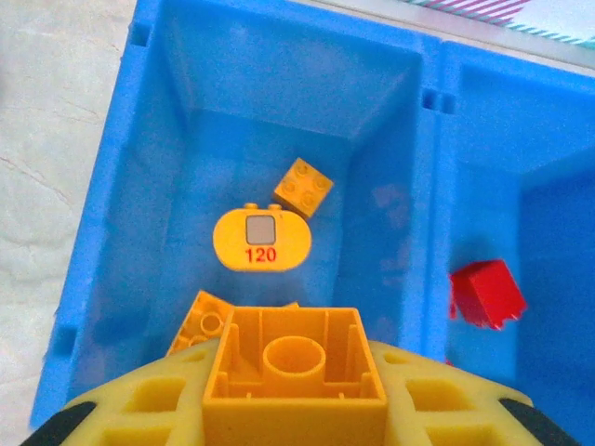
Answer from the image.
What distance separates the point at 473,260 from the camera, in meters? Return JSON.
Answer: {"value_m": 0.291}
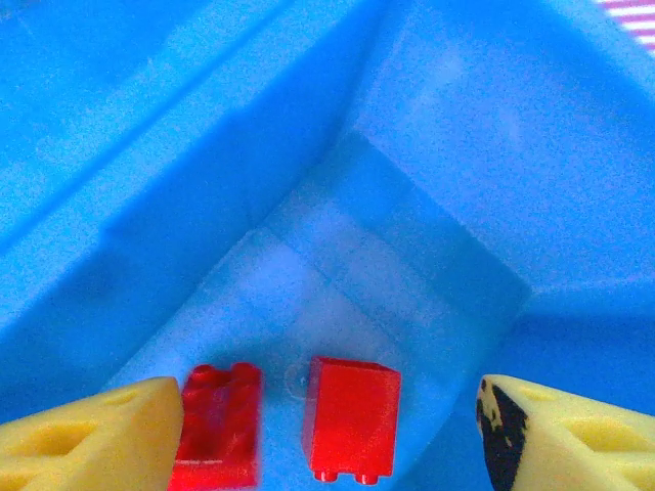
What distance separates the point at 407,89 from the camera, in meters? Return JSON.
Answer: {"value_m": 0.156}
